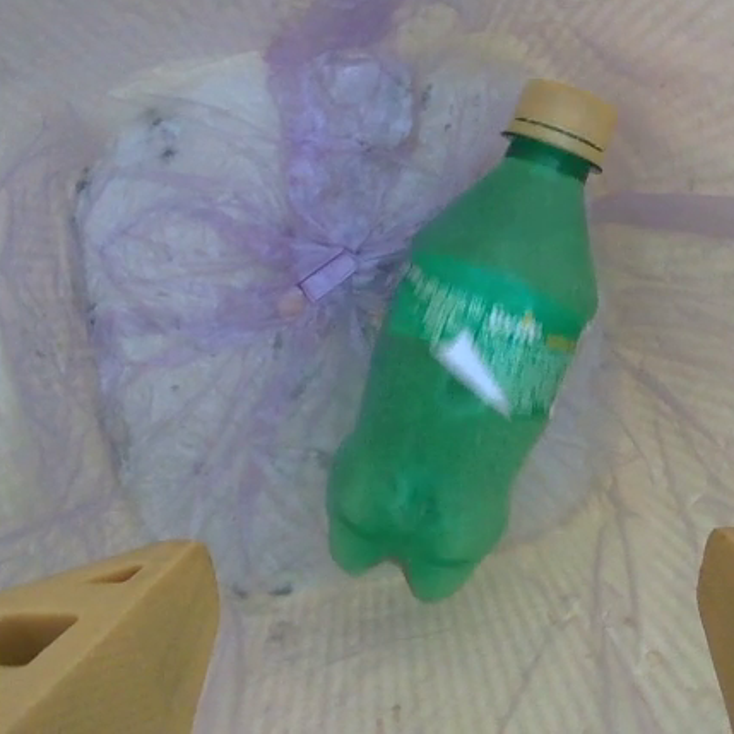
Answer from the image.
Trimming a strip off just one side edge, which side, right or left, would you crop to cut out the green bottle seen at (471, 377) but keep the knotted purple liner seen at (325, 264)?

right

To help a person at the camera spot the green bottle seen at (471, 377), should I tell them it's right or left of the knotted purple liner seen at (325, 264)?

right

